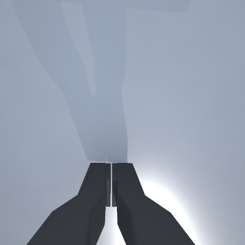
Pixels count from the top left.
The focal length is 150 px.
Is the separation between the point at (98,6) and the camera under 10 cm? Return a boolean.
True
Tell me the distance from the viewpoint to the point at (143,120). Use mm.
87 mm
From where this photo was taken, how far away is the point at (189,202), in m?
0.10 m
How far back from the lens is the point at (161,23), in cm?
7 cm
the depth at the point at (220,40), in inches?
3 in
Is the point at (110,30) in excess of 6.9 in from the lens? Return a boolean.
False
